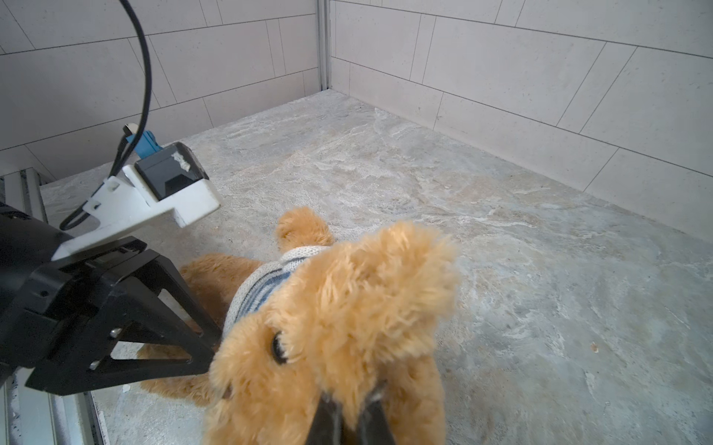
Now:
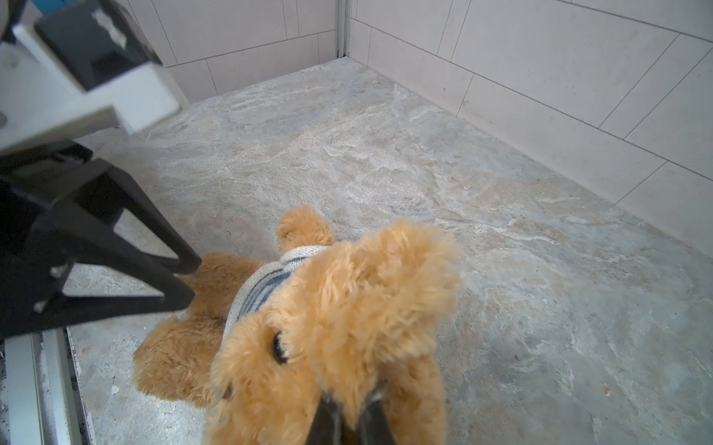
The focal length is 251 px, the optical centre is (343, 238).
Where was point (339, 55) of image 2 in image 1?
[323, 88]
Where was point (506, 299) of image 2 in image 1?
[493, 277]
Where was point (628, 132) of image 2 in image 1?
[581, 126]
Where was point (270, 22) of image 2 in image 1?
[260, 63]
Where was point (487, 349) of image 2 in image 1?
[480, 322]
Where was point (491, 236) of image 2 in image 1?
[474, 225]
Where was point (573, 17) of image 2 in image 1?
[518, 38]
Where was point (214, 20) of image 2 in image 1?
[210, 64]
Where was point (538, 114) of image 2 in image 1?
[503, 120]
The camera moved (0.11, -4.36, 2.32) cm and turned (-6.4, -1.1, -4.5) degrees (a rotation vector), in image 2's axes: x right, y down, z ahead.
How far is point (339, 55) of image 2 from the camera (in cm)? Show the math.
In image 1: (323, 88)
Lens distortion: small, but non-square pixels can throw off triangulation
Estimated depth ≈ 75.6 cm
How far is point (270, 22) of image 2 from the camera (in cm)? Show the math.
In image 1: (260, 63)
Lens distortion: small, but non-square pixels can throw off triangulation
Estimated depth ≈ 60.5 cm
